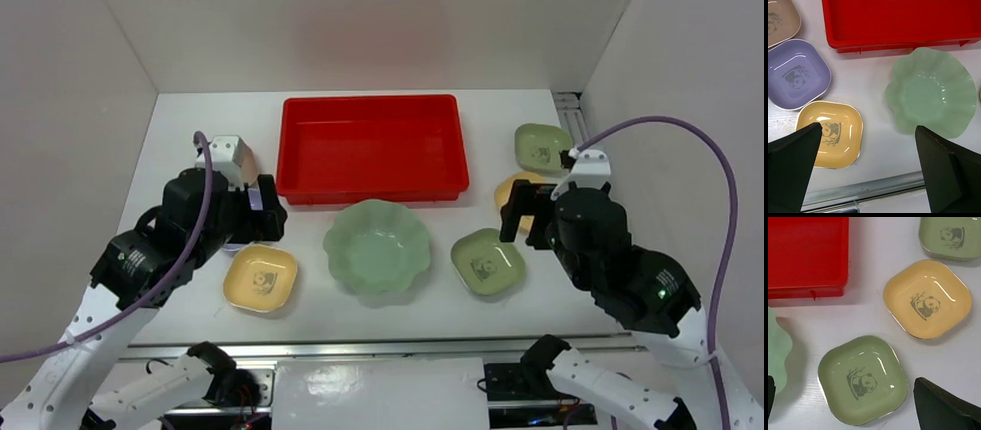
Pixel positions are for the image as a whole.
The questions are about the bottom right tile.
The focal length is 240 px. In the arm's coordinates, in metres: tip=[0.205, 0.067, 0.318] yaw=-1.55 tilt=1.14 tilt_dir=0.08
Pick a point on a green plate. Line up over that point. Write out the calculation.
Green plate: pixel (862, 380)
Going straight down, the gripper lands at: (870, 405)
Error right in the image ~ -0.015 m
Error up in the image ~ 0.047 m
Image right, in the arm's axes = (cos(yaw), sin(yaw)) = (cos(-1.55), sin(-1.55)) = (0.021, -1.000)
Image up, in the arm's axes = (-sin(yaw), cos(yaw)) = (1.000, 0.021)
Move = error right * image right + error up * image up = -0.015 * (0.021, -1.000) + 0.047 * (1.000, 0.021) = (0.047, 0.016) m
Target = tip + move = (0.205, 0.067) + (0.047, 0.016) = (0.252, 0.083) m
Distance to move = sqrt(0.047**2 + 0.016**2) = 0.050 m
Already lined up (within 0.02 m)? 0.050 >= 0.02, so no
